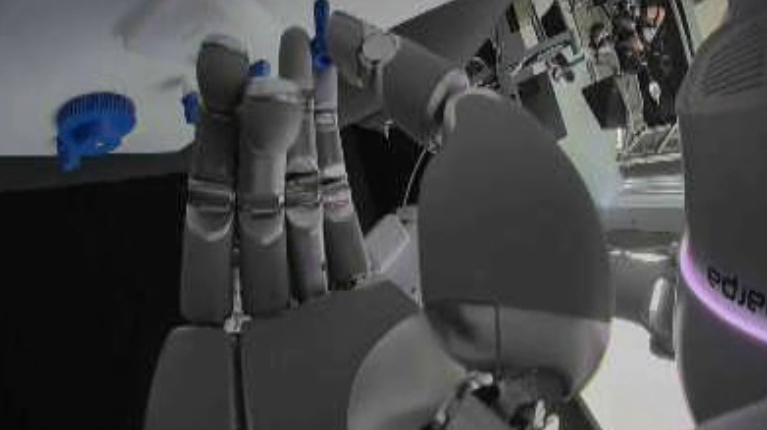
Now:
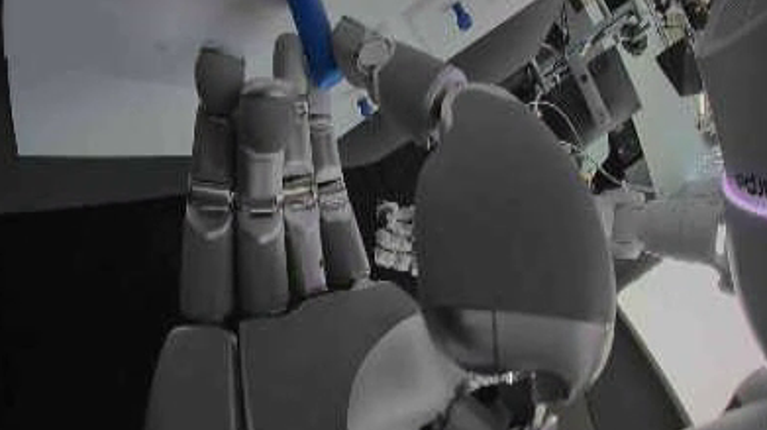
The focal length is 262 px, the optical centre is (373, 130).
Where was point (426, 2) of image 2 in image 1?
out of view
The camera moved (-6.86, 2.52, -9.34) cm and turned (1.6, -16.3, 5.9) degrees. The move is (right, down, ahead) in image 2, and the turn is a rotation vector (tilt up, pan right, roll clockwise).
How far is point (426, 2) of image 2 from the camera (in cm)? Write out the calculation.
Same point in image 1: out of view, so can't triangulate
Depth by eye: about 19.8 cm
